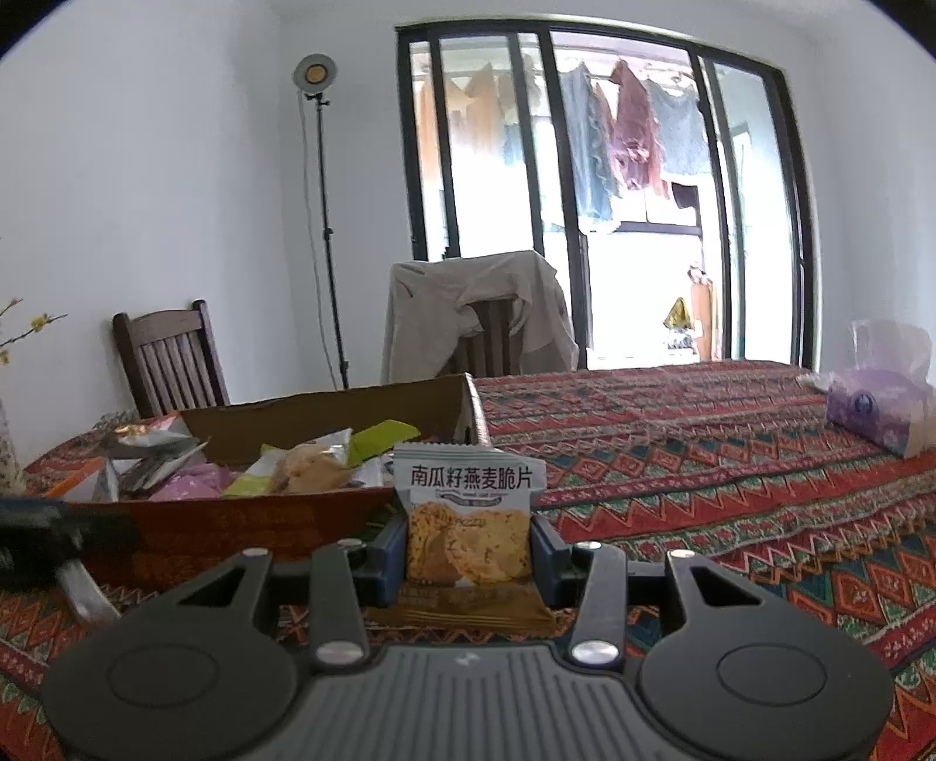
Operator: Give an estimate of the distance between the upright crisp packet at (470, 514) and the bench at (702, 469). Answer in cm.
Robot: 26.0
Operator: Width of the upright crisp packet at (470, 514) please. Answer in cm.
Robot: 4.1
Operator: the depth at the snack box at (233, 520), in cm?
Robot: 19.7
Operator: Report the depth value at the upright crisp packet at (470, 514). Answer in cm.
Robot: 14.3
